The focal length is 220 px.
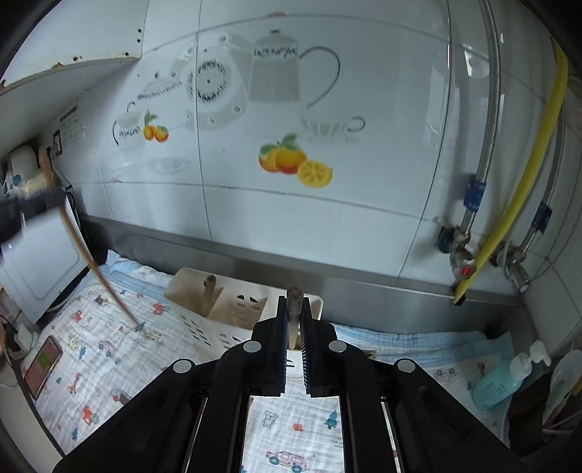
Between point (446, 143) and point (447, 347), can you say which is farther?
point (447, 347)

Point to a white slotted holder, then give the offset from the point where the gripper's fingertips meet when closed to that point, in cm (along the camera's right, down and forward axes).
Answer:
(226,309), offset (-8.7, 4.7, 15.6)

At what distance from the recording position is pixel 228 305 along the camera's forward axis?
0.953 feet

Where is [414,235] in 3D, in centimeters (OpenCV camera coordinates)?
(17.9, -1.7, 28.7)

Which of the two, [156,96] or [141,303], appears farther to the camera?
[141,303]

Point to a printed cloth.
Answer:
[109, 364]

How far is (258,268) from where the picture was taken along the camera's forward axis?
36.6cm

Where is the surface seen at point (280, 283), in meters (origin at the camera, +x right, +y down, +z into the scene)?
(-0.015, 0.059, 0.370)

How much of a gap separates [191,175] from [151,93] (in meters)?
0.169

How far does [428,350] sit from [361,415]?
39.8 cm

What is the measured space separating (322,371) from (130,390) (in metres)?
0.377

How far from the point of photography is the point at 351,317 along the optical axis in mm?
373

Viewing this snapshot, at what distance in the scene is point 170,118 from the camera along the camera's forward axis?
27.1 centimetres

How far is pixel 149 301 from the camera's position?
399 mm

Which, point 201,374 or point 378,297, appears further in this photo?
point 378,297

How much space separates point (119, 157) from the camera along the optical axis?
335mm

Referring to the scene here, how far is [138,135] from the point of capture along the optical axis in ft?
0.979

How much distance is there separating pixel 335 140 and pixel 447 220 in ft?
0.622

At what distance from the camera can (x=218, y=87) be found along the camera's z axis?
0.233 m
